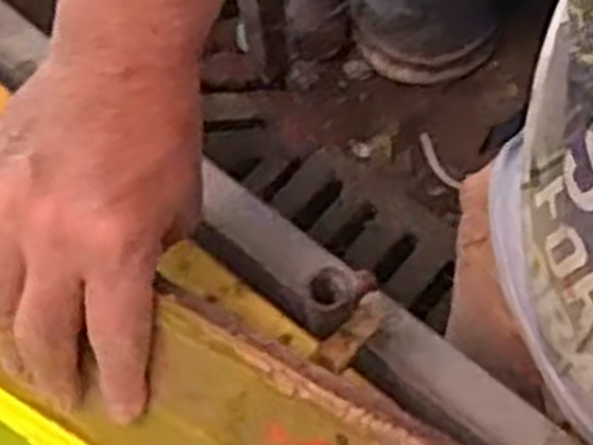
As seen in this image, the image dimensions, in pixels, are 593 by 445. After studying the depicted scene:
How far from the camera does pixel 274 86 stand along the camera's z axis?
167.4 cm

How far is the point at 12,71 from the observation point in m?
0.631

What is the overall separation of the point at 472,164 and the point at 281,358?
1.258m

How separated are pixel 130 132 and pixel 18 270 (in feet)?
0.236

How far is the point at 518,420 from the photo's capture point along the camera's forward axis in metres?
0.520

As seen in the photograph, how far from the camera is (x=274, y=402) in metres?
0.424

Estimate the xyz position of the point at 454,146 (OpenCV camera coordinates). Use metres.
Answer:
(0.251, -0.121, 1.637)

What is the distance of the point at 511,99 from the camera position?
165.7 centimetres

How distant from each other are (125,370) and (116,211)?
0.229 feet

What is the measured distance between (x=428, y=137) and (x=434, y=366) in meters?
1.124

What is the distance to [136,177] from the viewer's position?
42.4 cm

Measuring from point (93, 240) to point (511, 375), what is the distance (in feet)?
1.350

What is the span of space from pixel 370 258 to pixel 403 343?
3.246ft

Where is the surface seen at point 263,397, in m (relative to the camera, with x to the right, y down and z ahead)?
(-0.013, 0.071, 0.426)

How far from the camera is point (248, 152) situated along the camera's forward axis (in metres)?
1.656

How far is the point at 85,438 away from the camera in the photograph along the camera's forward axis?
1.620 feet

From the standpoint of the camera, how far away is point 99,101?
1.428 feet

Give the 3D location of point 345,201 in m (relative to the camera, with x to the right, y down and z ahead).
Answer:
(0.075, -0.032, 1.565)
